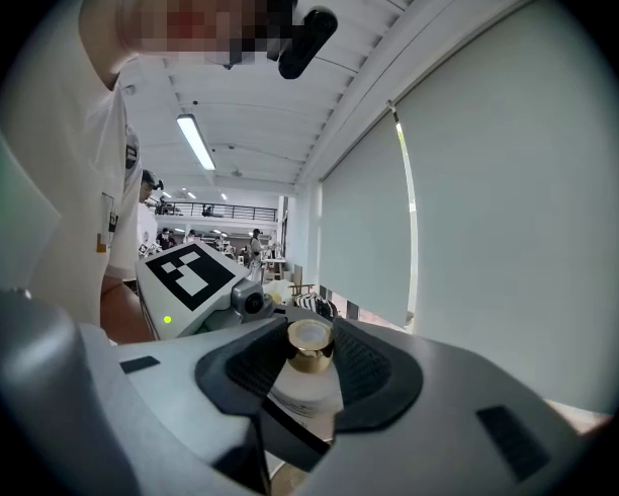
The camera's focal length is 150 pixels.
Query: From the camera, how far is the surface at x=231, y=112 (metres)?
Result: about 1.411 metres
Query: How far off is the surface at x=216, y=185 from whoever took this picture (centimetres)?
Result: about 304.3 centimetres
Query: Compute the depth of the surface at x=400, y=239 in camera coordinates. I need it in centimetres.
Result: about 102.3 centimetres
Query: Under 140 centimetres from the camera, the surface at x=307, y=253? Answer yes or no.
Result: no
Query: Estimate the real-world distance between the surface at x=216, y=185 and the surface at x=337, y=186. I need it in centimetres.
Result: about 275.2 centimetres
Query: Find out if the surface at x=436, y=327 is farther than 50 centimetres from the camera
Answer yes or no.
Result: yes
